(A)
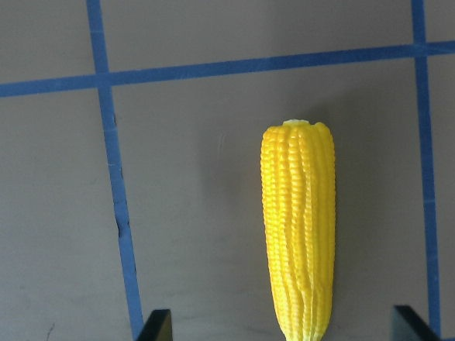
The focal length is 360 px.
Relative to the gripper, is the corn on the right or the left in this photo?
Right
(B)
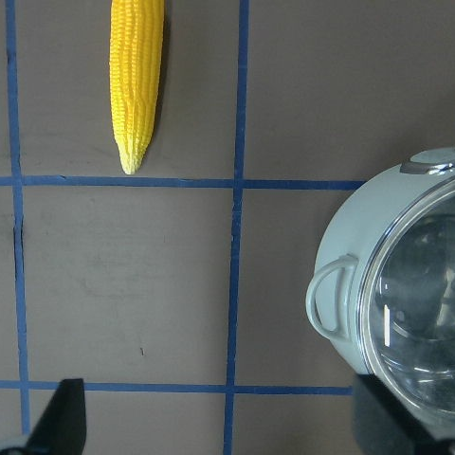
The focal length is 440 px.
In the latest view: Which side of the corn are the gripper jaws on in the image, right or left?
Right
